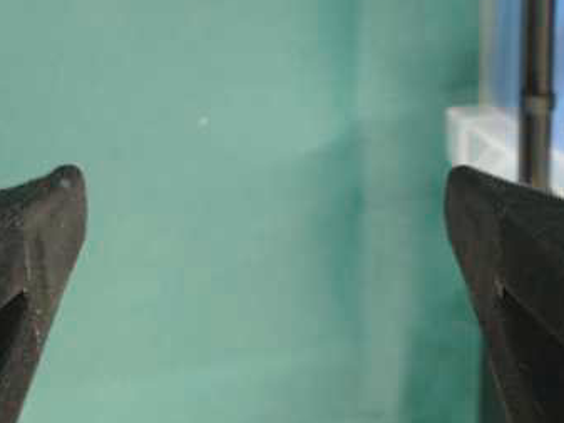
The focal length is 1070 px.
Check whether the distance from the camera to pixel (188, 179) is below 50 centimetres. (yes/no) yes
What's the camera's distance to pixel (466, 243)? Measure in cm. approx. 15.5 centimetres
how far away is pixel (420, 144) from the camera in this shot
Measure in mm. approx. 404 millimetres
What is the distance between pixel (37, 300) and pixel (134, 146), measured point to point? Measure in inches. approx. 9.3 inches
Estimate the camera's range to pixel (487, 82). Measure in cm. approx. 39.8 centimetres
